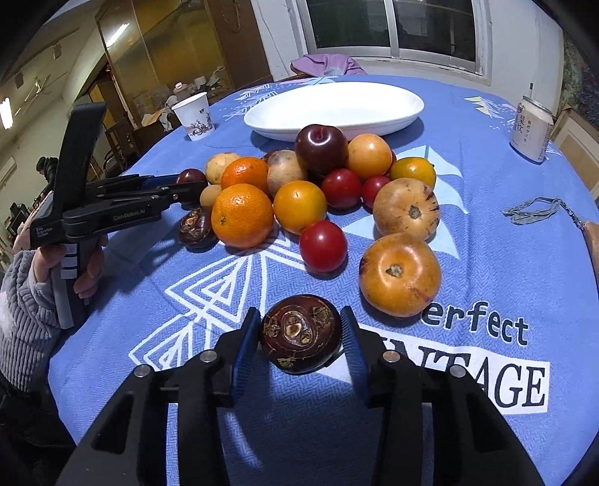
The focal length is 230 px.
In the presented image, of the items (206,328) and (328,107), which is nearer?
(206,328)

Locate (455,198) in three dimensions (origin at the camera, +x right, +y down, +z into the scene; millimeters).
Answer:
(133, -49, 163)

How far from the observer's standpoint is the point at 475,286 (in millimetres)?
116

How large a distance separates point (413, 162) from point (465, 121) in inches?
10.42

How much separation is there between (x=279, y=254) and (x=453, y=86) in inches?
25.33

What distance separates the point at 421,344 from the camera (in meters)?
0.105

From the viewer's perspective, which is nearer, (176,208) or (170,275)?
(170,275)

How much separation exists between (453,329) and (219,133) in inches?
17.26

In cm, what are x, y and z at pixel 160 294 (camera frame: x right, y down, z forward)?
(-11.3, 3.1, 15.8)

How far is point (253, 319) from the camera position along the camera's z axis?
0.108 meters

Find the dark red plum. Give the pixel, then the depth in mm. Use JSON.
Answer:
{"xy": [191, 175], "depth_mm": 209}

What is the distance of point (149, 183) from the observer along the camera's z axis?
0.655 feet

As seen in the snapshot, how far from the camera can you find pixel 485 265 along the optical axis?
12.2 cm

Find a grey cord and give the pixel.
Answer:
(535, 209)

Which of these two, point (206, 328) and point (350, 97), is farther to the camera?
point (350, 97)

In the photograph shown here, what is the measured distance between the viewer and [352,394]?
0.097 meters

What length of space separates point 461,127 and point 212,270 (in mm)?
380

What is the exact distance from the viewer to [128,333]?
0.456 ft

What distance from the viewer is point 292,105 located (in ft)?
1.126
